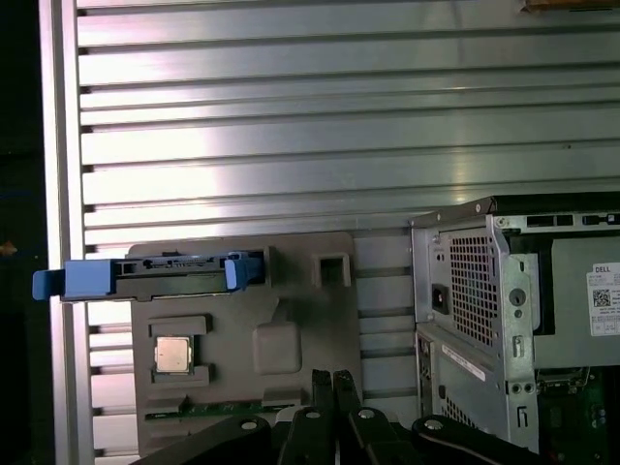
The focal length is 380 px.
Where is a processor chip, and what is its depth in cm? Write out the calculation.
Location: (172, 349)
Edges: (154, 355), (192, 355)
Span in the image = 192 - 154 = 38 px
Actual span: about 3.5 cm
Depth = focal length * actual span / span in the image = 380 * 3.5 / 38 = 35.0 cm
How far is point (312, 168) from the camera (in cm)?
38.2
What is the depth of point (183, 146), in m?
0.38
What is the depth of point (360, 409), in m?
0.11
